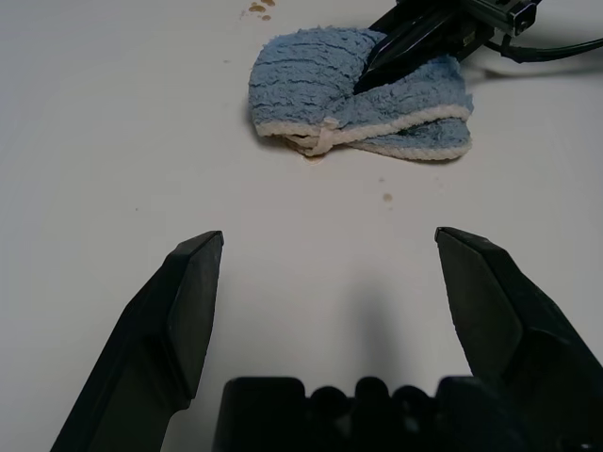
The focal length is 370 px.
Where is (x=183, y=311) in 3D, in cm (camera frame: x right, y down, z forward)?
(-3.2, 2.2, 9.9)

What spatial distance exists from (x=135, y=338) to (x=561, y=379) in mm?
88

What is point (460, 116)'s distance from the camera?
23.5 centimetres

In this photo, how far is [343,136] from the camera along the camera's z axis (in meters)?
0.238

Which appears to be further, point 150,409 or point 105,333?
point 105,333

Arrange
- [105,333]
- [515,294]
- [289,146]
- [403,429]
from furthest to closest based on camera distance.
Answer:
[289,146]
[105,333]
[515,294]
[403,429]

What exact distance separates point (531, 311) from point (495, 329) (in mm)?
11

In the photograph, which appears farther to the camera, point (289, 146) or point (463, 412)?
point (289, 146)

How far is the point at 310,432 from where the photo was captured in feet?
0.188

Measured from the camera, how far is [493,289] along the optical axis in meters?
0.088

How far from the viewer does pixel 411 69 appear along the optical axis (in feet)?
0.799

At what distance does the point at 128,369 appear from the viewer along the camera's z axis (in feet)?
0.261

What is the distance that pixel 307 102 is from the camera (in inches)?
8.91

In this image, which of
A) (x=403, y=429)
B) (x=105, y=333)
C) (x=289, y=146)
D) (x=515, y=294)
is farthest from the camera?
(x=289, y=146)

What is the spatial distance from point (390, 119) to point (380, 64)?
0.037 meters

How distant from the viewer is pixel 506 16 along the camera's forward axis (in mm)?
218

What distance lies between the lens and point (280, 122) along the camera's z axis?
0.229m

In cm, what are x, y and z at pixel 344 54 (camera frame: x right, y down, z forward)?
(2.7, -11.0, 23.6)

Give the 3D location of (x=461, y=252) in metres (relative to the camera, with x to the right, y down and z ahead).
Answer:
(0.046, 0.007, 0.107)

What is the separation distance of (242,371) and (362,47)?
20.6 cm

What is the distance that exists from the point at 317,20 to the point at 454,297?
1.016 feet

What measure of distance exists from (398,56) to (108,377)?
0.235 m
